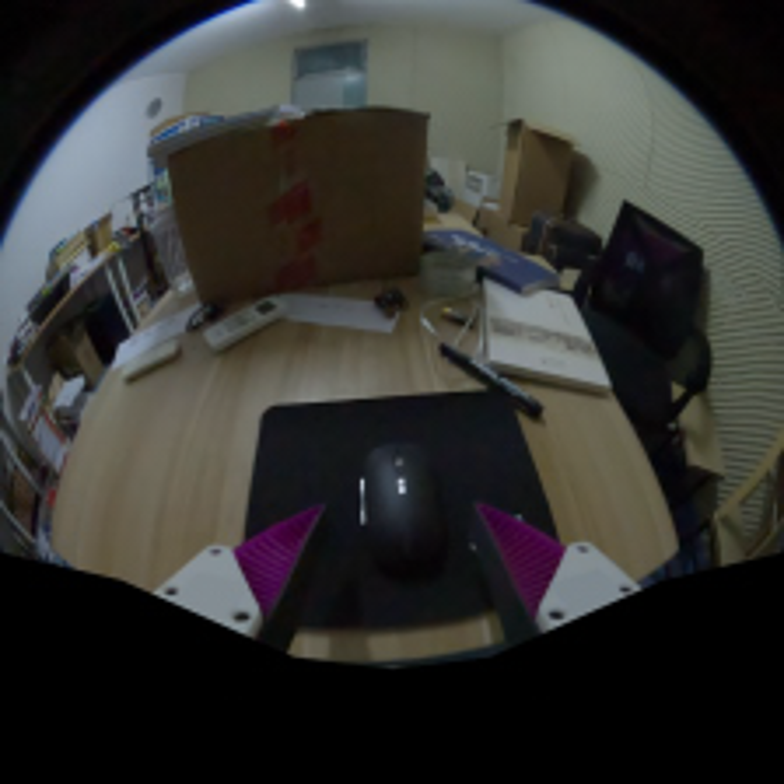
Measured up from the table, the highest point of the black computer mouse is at 4.7 cm.
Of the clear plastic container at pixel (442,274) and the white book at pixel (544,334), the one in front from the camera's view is the white book.
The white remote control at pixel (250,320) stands 2.0 cm high.
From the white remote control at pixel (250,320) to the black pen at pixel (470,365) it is 30.8 cm.
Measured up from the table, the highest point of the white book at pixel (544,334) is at 2.1 cm.
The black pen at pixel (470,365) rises 1.8 cm from the table.
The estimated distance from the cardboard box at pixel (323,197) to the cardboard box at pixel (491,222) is 209.8 cm.
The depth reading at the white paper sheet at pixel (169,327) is 43.7 cm.
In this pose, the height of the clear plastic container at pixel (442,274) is 5.2 cm.
